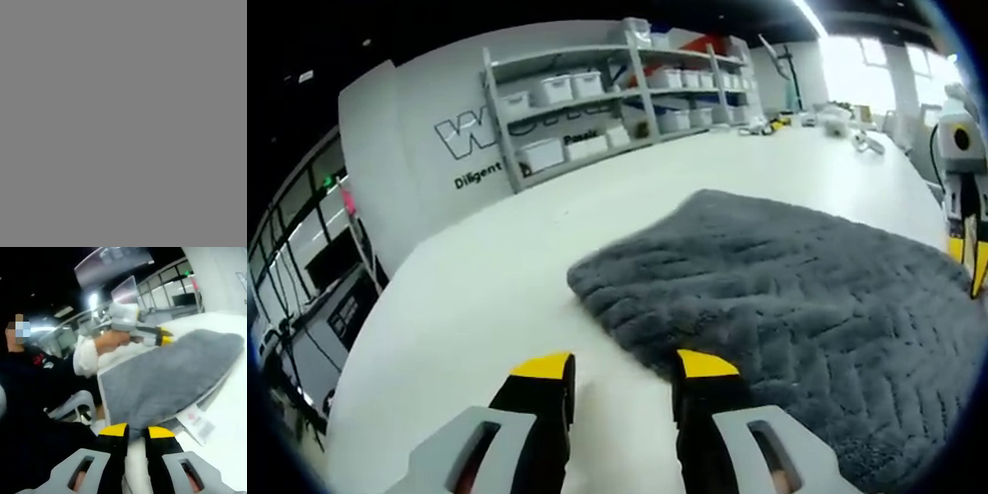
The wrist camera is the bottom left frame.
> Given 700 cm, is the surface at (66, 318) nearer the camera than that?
yes
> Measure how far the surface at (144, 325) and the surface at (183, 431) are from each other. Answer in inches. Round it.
about 12 in
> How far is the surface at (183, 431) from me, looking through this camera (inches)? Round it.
about 4 in
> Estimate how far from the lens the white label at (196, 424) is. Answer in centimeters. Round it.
about 9 cm
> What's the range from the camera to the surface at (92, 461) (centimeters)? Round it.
about 5 cm
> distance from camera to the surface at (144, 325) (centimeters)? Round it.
about 31 cm
